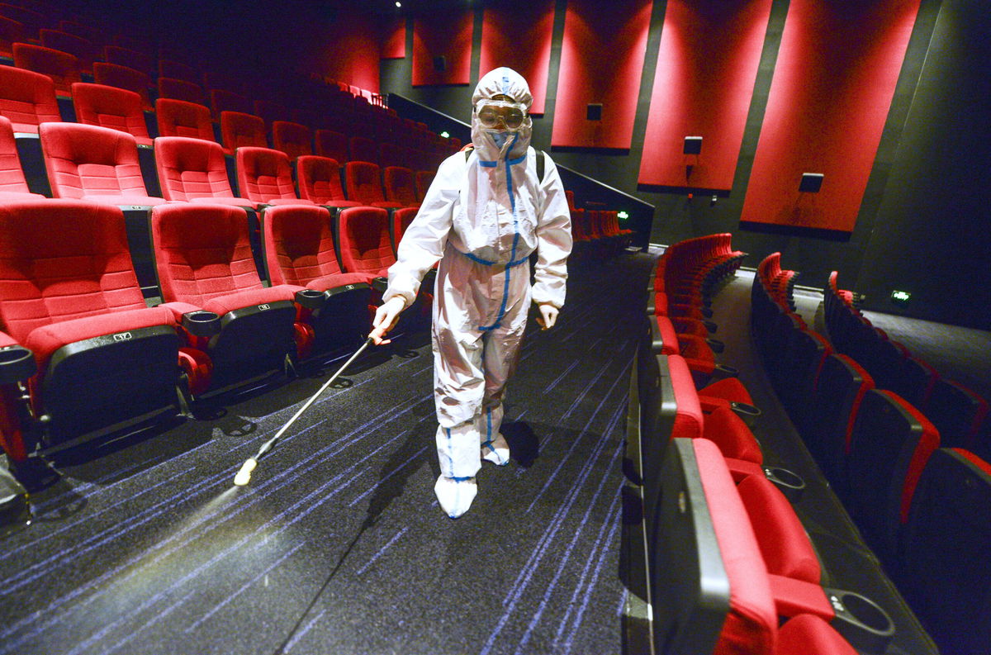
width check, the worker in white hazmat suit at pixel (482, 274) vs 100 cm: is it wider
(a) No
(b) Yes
(a)
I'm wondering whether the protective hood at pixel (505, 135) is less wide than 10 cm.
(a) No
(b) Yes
(a)
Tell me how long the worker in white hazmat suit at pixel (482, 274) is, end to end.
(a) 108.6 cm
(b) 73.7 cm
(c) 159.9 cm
(c)
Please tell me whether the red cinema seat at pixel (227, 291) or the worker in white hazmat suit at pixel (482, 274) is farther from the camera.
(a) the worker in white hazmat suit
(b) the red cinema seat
(b)
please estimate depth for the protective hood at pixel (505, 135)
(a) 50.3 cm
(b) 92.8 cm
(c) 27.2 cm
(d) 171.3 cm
(d)
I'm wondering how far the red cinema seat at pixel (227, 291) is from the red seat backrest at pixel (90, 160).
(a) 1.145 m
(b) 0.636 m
(a)
